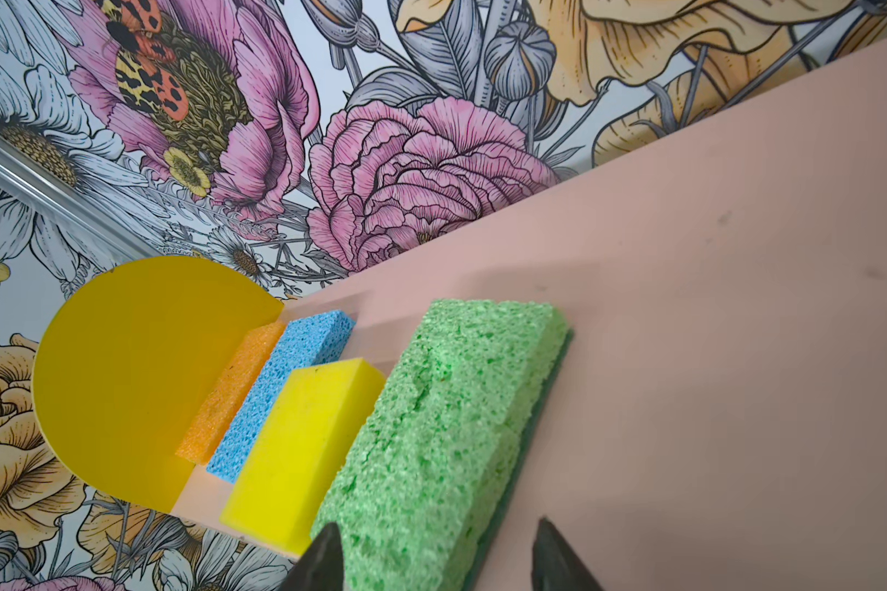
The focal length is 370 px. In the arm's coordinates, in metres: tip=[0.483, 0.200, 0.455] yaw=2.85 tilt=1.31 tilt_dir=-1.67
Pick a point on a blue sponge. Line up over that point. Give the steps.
Blue sponge: at (313, 339)
Going straight down, the gripper lands at: (502, 575)
Offset right in the image ≈ -0.119 m
Offset up in the image ≈ 0.150 m
Image right, in the arm's axes = (cos(yaw), sin(yaw)) = (cos(2.85), sin(2.85)) = (-0.958, 0.287)
Image up, in the arm's axes = (-sin(yaw), cos(yaw)) = (-0.287, -0.958)
Move = offset right * image right + offset up * image up = -0.119 * (-0.958, 0.287) + 0.150 * (-0.287, -0.958) = (0.071, -0.178) m
Goal = tip + move = (0.483, 0.200) + (0.071, -0.178) = (0.554, 0.022) m
Length of the move = sqrt(0.071^2 + (-0.178)^2) = 0.192 m
Lined up already (within 0.02 m)? 0.192 >= 0.02, so no
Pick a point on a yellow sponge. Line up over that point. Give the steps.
Yellow sponge: at (324, 405)
Going straight down, the gripper lands at: (502, 575)
Offset right in the image ≈ -0.075 m
Offset up in the image ≈ 0.076 m
Image right, in the arm's axes = (cos(yaw), sin(yaw)) = (cos(2.85), sin(2.85)) = (-0.958, 0.287)
Image up, in the arm's axes = (-sin(yaw), cos(yaw)) = (-0.287, -0.958)
Move = offset right * image right + offset up * image up = -0.075 * (-0.958, 0.287) + 0.076 * (-0.287, -0.958) = (0.050, -0.094) m
Goal = tip + move = (0.483, 0.200) + (0.050, -0.094) = (0.533, 0.106) m
Length of the move = sqrt(0.050^2 + (-0.094)^2) = 0.106 m
Lined up already (within 0.02 m)? 0.106 >= 0.02, so no
